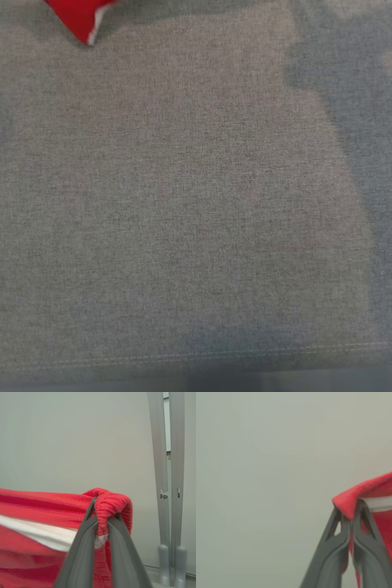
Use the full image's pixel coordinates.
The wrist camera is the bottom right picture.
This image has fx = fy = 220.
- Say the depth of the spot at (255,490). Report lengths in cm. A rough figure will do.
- 50 centimeters
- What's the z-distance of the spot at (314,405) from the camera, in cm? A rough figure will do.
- 45 centimeters
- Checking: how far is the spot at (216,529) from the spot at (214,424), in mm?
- 223 millimeters
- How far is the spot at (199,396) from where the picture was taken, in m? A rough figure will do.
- 0.45 meters
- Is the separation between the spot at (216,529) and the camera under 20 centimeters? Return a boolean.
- False
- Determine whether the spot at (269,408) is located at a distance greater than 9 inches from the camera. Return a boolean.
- True
